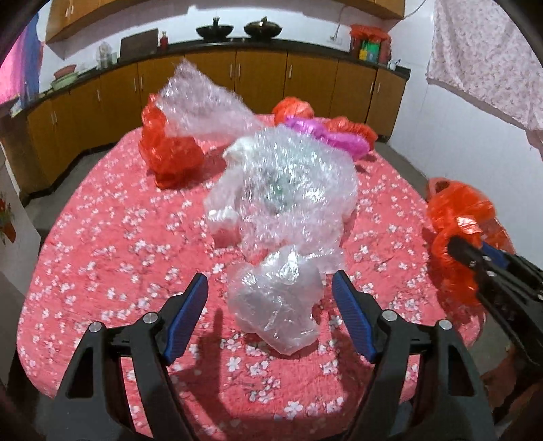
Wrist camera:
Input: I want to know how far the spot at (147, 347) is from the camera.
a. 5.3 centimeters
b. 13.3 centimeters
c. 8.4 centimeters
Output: a. 5.3 centimeters
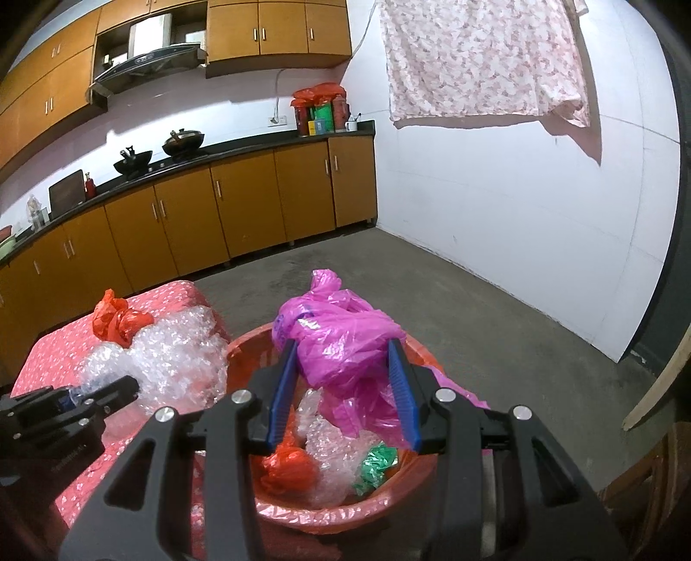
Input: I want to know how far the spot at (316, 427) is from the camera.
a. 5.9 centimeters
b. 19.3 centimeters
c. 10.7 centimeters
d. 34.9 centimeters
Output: d. 34.9 centimeters
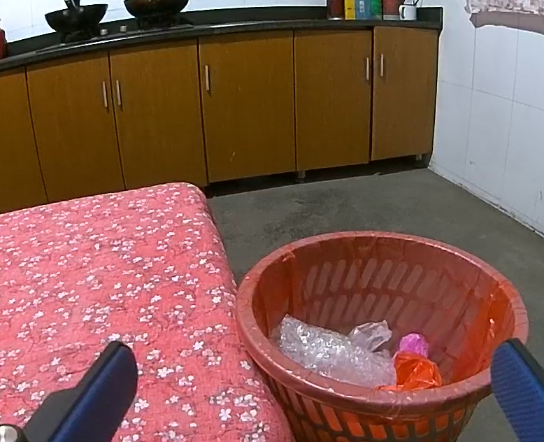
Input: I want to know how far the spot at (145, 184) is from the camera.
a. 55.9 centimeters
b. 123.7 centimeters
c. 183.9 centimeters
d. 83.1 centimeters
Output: c. 183.9 centimeters
